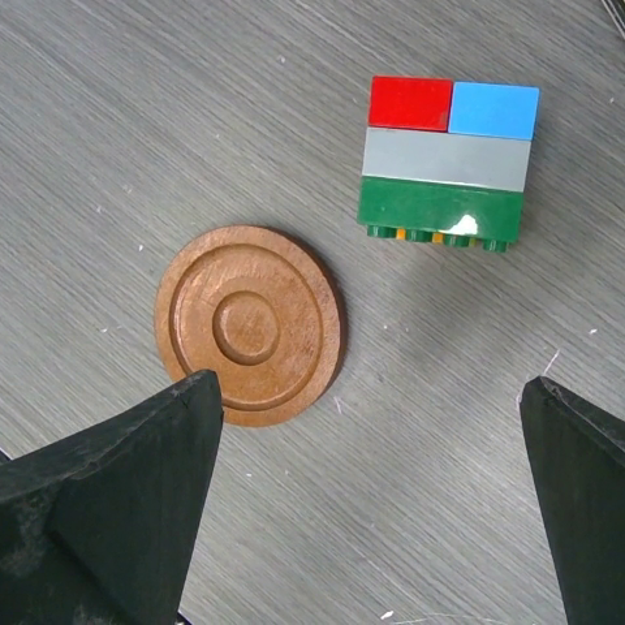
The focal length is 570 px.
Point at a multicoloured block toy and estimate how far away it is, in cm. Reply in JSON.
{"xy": [451, 129], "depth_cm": 21.5}
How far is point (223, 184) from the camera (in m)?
0.306
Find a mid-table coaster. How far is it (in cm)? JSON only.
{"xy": [248, 309], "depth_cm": 30.5}
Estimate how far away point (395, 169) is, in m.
0.221
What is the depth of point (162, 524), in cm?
10.9
